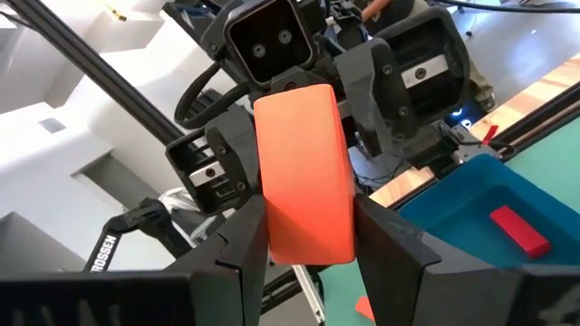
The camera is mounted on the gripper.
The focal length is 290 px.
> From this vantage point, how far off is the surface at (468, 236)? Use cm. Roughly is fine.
49
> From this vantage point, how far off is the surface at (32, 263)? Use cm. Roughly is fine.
277
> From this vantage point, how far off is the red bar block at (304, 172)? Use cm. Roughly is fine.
10
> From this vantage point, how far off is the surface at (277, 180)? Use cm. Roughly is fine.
10
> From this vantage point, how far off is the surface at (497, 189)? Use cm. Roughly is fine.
51
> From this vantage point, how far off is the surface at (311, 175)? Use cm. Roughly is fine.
10
